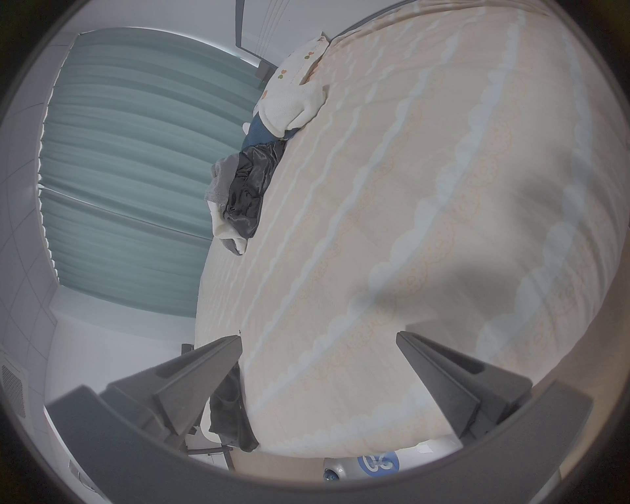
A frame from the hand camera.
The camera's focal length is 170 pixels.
the point at (216, 241) depth value	106.4 centimeters
farther object (the point at (164, 304) | the point at (363, 226))	the point at (164, 304)
the point at (406, 391)/the point at (210, 334) farther from lens	the point at (210, 334)
the point at (306, 403) camera depth	14.0 centimeters
the point at (306, 403)–the point at (210, 334) distance	66.5 centimeters
camera range to the point at (457, 329)	7.1 centimeters
